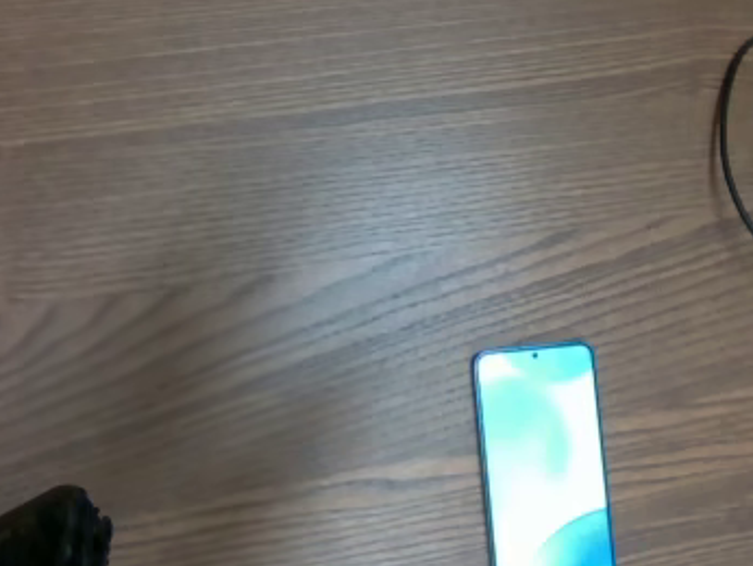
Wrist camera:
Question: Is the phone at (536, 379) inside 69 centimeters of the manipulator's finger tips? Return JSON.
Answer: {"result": true}

